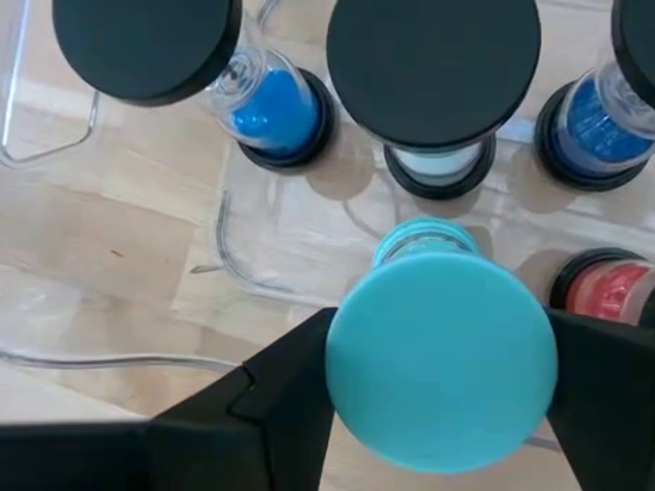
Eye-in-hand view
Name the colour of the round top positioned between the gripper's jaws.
Teal
Let's figure out how wide the teal cap at (x=441, y=368) is. In cm, please. Digits only.
4.2
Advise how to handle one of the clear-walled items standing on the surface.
Grip gently and keep upright
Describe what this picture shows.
A black gripper is positioned around a teal-topped object, with several black-capped clear containers holding blue, white and red contents nearby and clear plastic pieces on a light wood surface.
